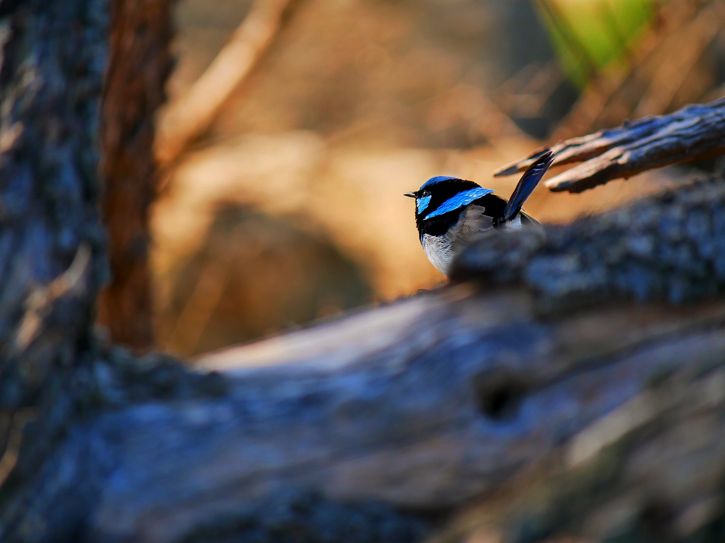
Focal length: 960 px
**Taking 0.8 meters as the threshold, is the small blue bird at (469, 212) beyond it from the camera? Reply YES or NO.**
NO.

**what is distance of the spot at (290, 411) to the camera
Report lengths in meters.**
Roughly 0.503 meters.

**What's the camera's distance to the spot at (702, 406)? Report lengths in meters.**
0.419 meters or so.

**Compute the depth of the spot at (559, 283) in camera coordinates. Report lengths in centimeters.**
It's 48.1 centimeters away.

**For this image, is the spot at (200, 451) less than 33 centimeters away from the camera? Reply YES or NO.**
NO.

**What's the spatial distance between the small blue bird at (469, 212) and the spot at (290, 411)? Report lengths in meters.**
0.158 meters

